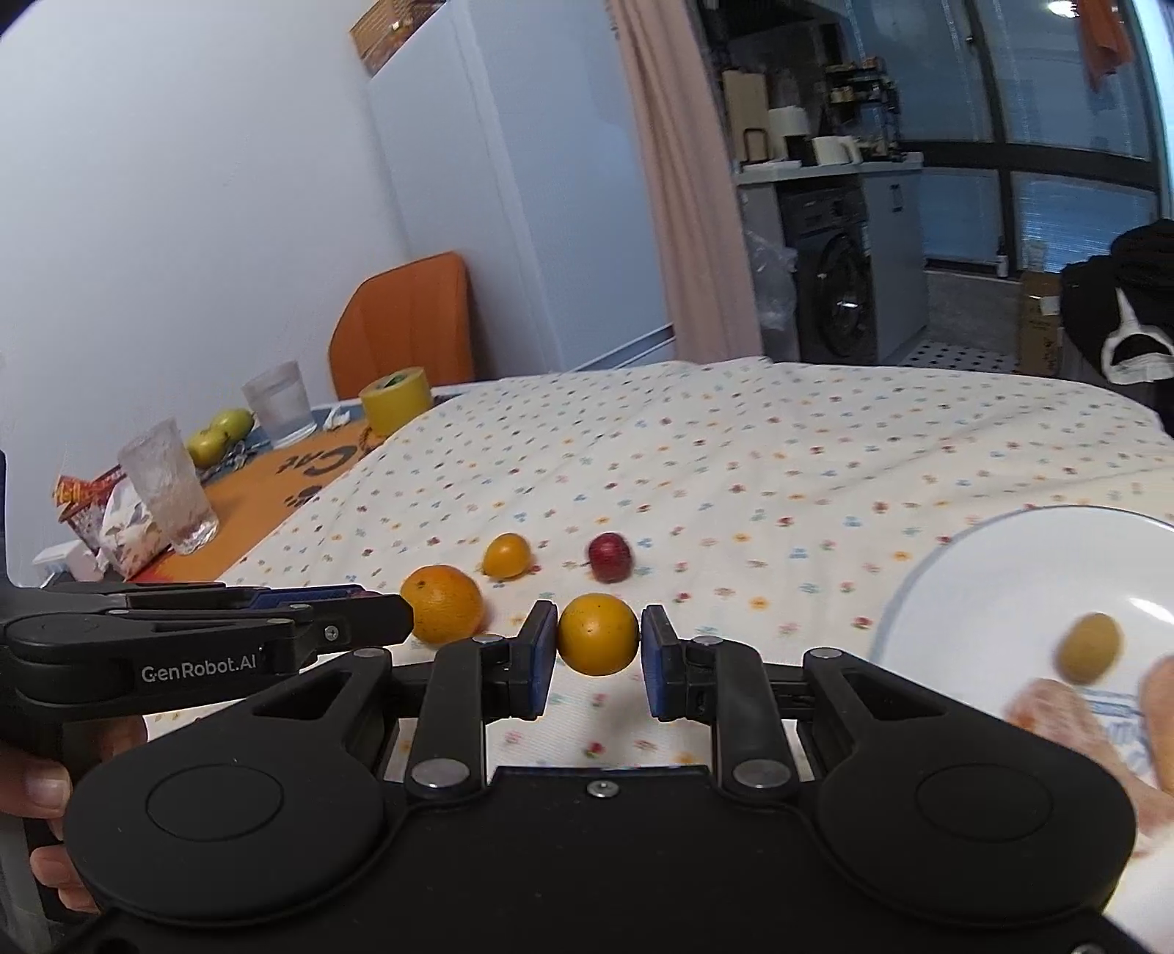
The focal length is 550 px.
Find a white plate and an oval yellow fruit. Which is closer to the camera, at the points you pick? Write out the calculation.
White plate: at (976, 572), depth ≈ 17.9 cm
Oval yellow fruit: at (508, 554), depth ≈ 29.6 cm
Depths: 17.9 < 29.6
Answer: white plate
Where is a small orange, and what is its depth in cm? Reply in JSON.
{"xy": [598, 635], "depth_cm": 12.9}
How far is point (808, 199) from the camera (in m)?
1.447
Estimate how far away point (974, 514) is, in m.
0.245
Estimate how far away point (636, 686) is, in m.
0.218
